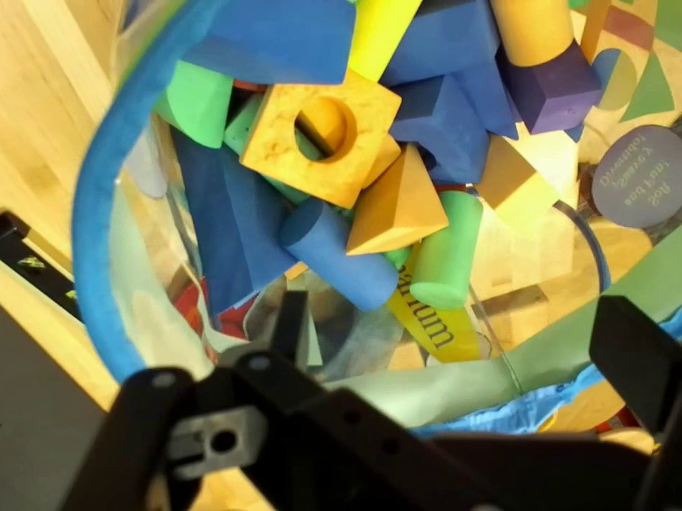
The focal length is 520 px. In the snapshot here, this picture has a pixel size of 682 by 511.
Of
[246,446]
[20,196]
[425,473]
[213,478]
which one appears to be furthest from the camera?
[213,478]

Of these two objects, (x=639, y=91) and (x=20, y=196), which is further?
(x=20, y=196)

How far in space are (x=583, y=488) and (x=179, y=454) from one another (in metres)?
0.074

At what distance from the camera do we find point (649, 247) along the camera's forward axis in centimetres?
28.9

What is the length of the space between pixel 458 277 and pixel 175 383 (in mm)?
257

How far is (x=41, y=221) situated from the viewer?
470mm

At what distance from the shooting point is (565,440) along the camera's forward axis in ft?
0.305

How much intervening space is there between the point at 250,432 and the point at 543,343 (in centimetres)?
24.7

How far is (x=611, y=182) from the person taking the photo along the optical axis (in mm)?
313

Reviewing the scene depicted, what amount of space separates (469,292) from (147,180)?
22.2 centimetres

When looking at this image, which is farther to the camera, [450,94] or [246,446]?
[450,94]

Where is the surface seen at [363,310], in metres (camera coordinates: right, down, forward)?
(0.015, 0.038, 0.355)

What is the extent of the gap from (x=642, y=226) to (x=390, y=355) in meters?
0.169

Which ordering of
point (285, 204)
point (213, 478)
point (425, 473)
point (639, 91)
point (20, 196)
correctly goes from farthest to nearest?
point (213, 478) > point (20, 196) > point (285, 204) > point (639, 91) > point (425, 473)

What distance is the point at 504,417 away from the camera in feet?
0.981

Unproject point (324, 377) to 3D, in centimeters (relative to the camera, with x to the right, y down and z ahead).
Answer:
(-1.0, 7.4, 31.7)

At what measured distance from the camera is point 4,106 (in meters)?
0.405

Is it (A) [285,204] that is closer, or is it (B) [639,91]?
(B) [639,91]

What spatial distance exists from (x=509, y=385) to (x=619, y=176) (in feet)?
0.465

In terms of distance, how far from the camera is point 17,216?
0.463m

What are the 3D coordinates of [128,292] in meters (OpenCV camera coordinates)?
(-0.080, 0.014, 0.200)

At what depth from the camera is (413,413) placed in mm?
304

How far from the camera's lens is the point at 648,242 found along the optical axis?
29.0 centimetres
